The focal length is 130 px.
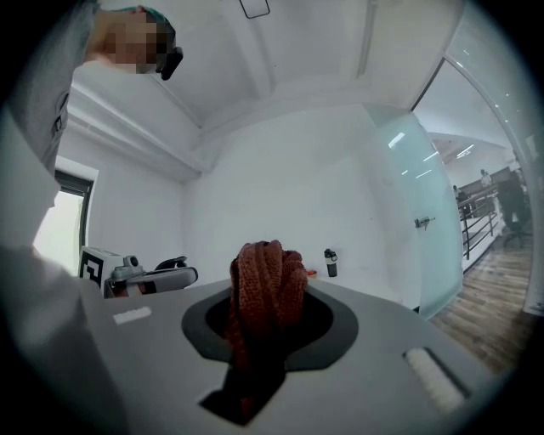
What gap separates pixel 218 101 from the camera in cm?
162.5

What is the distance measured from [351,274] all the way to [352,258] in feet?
0.47

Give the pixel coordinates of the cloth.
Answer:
(265, 292)

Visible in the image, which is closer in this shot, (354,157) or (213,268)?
(354,157)

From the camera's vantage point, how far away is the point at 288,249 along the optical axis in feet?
3.69

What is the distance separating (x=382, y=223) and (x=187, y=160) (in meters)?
2.06

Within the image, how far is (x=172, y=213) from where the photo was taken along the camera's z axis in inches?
51.81

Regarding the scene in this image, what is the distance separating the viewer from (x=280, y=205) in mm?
1200

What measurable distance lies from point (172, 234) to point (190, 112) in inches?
76.68

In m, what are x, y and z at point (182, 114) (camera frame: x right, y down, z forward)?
(-1.412, -1.569, 1.457)

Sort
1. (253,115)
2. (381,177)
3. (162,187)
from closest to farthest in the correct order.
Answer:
1. (381,177)
2. (162,187)
3. (253,115)

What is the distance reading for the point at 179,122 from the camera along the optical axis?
142.3cm

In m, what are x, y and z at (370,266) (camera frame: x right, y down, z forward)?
(0.869, 0.464, 0.937)

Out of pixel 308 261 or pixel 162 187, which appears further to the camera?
pixel 162 187

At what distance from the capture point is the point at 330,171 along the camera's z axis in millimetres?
1145

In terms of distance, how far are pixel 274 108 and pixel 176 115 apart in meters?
1.45

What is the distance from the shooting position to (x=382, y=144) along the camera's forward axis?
105.1 cm

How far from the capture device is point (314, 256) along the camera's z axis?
1066 millimetres
